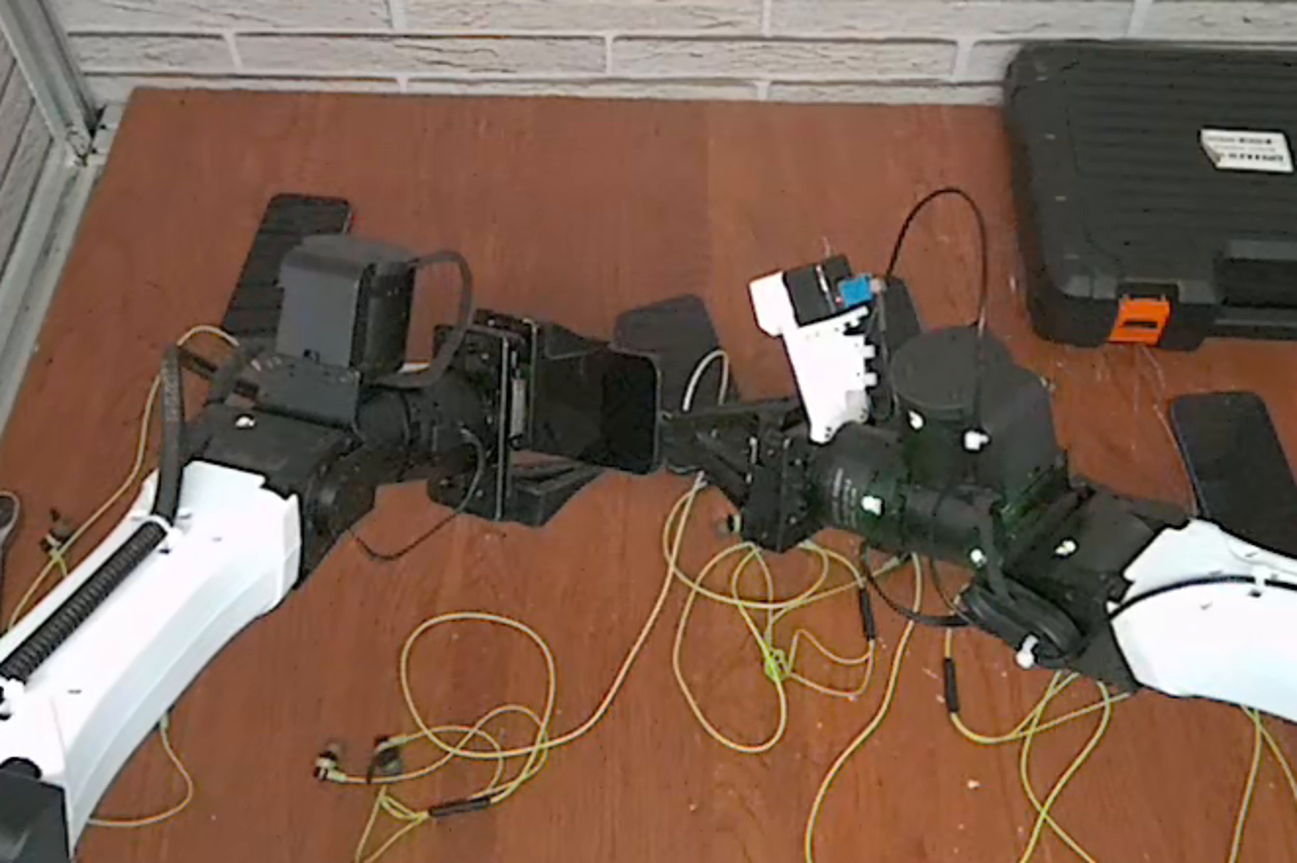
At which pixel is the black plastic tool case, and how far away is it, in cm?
(1174, 197), 110.1 cm
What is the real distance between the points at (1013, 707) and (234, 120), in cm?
79.9
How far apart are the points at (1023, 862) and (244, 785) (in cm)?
47.5
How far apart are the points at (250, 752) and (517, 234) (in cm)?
45.2
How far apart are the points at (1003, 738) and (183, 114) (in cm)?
84.6
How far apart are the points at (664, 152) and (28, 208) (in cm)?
54.3
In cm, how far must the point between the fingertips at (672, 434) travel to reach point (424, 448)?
15.1
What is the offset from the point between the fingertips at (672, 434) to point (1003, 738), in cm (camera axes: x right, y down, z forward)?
20.8, 20.2, 8.7
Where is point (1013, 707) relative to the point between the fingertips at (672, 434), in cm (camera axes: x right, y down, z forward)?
21.8, 18.7, 10.1
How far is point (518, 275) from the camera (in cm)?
111.8
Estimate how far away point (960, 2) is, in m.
1.19
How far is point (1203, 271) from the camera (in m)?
1.04
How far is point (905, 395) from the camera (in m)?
0.65
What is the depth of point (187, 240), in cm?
115.1
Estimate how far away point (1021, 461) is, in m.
0.64
